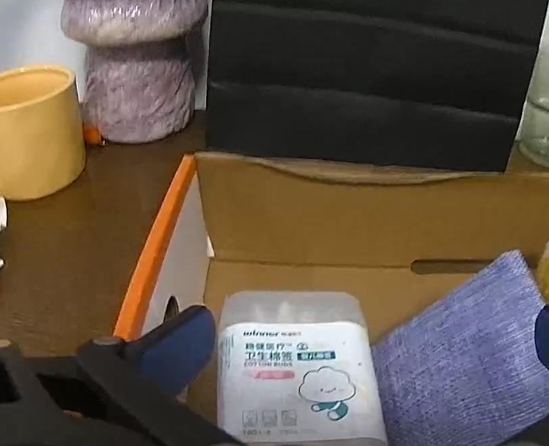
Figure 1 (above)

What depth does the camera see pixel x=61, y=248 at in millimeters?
Around 320 mm.

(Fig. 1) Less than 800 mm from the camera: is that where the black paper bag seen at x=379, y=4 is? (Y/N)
Y.

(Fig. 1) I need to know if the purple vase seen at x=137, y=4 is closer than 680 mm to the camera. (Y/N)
Y.

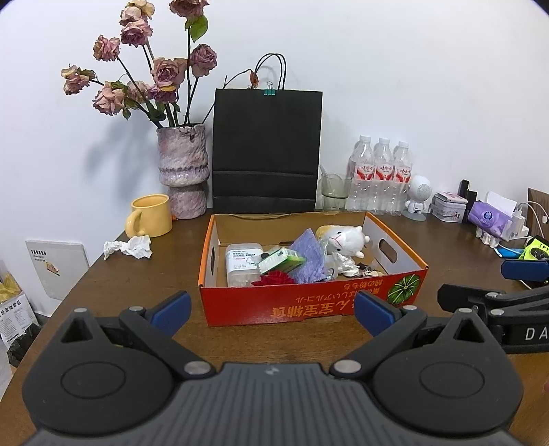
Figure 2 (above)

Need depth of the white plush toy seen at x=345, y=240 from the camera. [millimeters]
Around 401 mm.

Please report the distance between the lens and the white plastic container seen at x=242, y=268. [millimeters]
Around 383 mm.

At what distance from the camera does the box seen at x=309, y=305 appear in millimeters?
Around 325 mm.

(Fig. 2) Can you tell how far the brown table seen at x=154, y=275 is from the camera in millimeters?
Around 424 mm.

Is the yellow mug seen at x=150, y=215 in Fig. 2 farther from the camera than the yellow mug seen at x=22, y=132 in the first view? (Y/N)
Y.

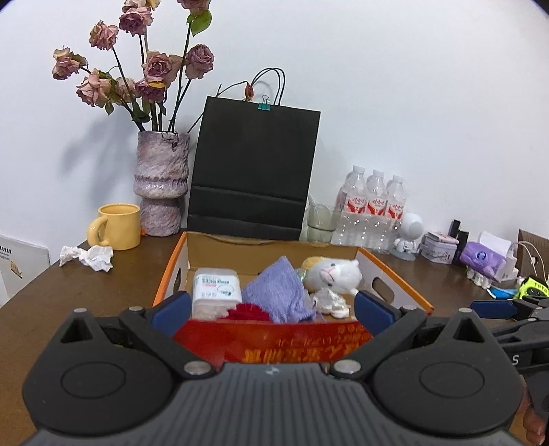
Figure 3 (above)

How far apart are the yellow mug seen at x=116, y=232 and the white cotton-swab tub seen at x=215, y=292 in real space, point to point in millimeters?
Around 282 mm.

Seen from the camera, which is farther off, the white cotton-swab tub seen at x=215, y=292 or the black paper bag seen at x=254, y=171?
The black paper bag.

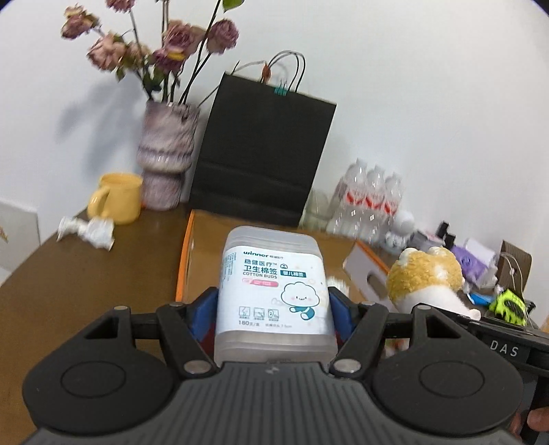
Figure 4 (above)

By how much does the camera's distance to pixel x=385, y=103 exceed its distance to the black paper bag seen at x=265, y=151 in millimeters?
Around 83 mm.

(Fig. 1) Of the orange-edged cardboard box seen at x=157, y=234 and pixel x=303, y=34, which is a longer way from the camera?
Pixel x=303, y=34.

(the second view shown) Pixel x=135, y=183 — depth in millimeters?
Around 715 mm.

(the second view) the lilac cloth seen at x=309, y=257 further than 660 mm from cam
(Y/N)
N.

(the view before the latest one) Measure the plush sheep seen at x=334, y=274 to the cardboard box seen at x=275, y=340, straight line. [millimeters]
Around 137 mm.

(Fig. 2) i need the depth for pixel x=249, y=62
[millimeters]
Around 583 mm.

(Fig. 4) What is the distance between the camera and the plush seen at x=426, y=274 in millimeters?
Around 203 mm.

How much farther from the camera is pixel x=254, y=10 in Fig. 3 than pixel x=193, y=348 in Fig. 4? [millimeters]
436 mm.

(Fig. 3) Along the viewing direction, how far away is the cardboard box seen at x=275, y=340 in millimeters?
Around 235 mm.

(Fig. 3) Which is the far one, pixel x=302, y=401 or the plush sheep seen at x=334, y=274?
The plush sheep seen at x=334, y=274.

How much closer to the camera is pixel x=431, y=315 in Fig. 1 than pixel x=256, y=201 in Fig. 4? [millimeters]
354 mm.

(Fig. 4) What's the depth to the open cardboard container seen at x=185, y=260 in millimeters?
Around 283 mm.

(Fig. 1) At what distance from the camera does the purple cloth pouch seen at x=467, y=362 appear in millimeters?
Around 182 mm.

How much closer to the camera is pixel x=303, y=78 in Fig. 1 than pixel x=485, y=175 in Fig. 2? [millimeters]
340 mm.

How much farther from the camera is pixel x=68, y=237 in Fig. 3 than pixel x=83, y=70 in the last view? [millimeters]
185 mm.

